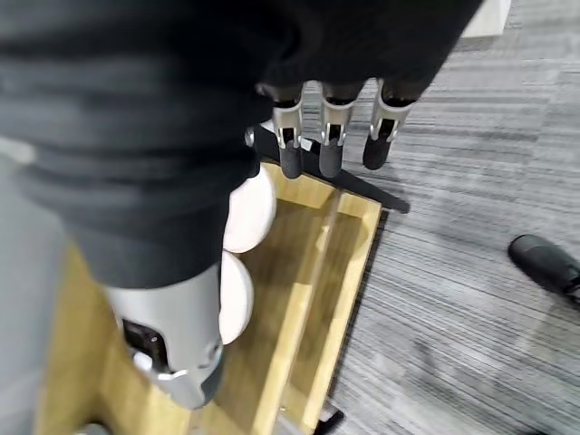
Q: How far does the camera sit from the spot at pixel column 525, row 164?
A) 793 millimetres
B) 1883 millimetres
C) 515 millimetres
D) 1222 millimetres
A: C)
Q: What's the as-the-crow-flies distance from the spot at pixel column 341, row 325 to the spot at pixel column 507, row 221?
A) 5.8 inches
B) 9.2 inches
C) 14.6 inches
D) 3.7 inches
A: C)
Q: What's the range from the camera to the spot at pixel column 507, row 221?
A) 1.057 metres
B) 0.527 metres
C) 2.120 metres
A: B)
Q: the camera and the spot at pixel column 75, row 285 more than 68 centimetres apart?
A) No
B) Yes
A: A)
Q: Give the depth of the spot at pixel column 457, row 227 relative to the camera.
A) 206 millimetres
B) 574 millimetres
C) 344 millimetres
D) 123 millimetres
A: B)
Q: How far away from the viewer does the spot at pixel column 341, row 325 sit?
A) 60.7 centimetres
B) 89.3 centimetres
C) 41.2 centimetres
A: A)
